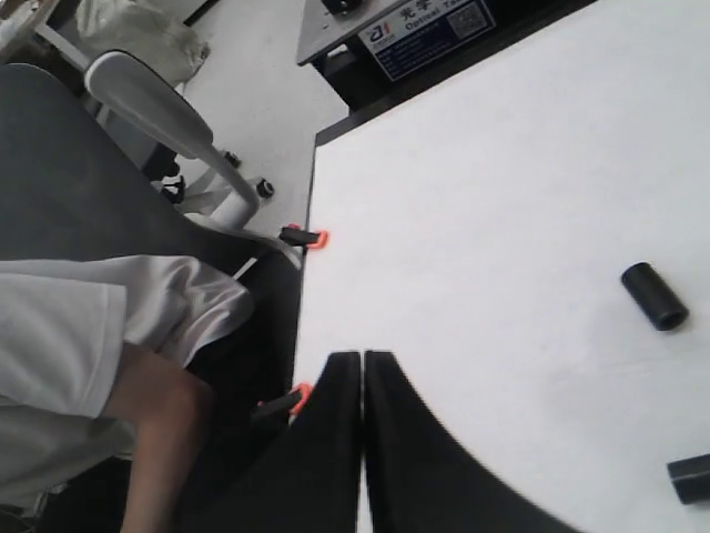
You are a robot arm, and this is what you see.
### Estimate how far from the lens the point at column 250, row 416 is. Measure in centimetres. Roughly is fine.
43

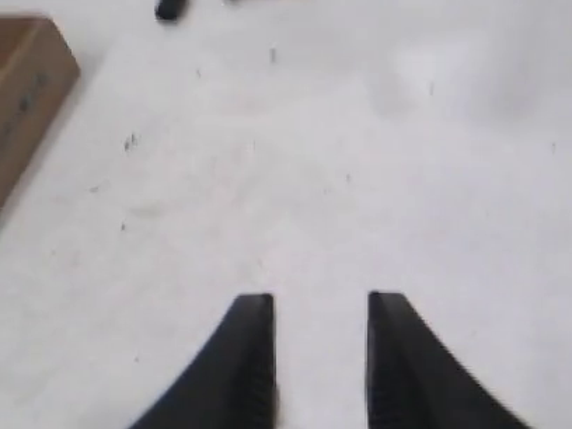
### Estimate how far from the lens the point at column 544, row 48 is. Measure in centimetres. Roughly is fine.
40

